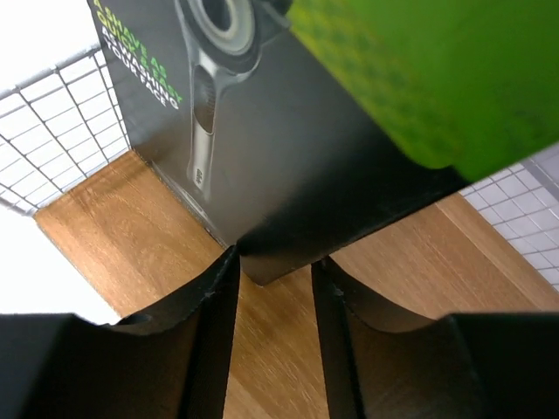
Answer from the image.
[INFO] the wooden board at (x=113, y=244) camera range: 16.1 centimeters
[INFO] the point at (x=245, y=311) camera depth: 16.6 centimeters
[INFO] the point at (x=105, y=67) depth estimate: 12.2 centimeters
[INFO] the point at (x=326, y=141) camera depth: 6.3 centimeters
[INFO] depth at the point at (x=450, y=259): 20.2 centimeters
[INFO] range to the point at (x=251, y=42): 6.1 centimeters
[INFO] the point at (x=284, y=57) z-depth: 5.7 centimeters
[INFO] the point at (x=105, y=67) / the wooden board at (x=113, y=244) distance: 8.0 centimeters
